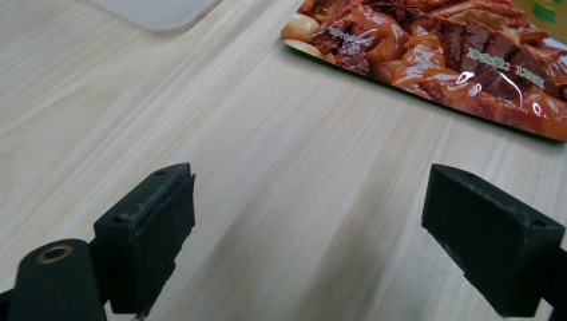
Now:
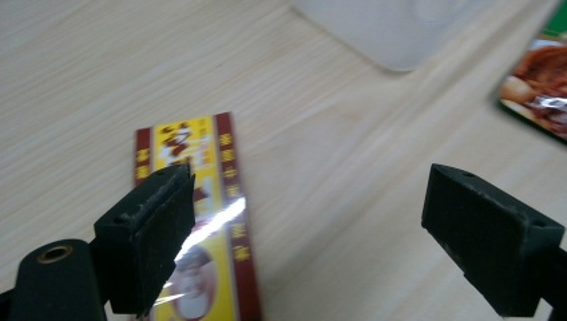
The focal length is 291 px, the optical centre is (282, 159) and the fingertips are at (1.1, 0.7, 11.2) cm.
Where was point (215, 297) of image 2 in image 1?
out of view
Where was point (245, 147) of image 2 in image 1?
out of view
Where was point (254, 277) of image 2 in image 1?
out of view
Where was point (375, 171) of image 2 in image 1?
[131, 158]
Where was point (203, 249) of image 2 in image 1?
out of view
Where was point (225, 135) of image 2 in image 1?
out of view
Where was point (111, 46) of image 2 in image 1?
out of view
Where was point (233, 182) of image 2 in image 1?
out of view
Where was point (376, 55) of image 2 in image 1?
[144, 17]
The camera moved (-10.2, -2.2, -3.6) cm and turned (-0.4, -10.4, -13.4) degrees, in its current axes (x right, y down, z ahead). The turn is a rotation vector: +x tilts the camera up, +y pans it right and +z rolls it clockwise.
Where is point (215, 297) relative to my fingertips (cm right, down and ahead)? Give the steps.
Same point in image 1: out of view, so can't triangulate
Estimated depth: about 13.0 cm
Right of the camera = (x - centre x) * depth / focal length = (215 - 282) * 13.0 / 291 = -3.0 cm
Down from the camera = (y - centre y) * depth / focal length = (297 - 159) * 13.0 / 291 = 6.2 cm
Offset = (right, down, depth) - fingertips = (-3.0, 6.2, 13.0) - (1.1, 0.7, 11.2) = (-4.1, 5.5, 1.8) cm
Would the fingertips close on that exact spot? no
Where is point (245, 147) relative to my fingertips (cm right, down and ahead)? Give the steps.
Same point in image 1: out of view, so can't triangulate
Estimated depth: about 19.4 cm
Right of the camera = (x - centre x) * depth / focal length = (245 - 282) * 19.4 / 291 = -2.5 cm
Down from the camera = (y - centre y) * depth / focal length = (147 - 159) * 19.4 / 291 = -0.8 cm
Offset = (right, down, depth) - fingertips = (-2.5, -0.8, 19.4) - (1.1, 0.7, 11.2) = (-3.6, -1.5, 8.2) cm
Would the fingertips close on that exact spot? no
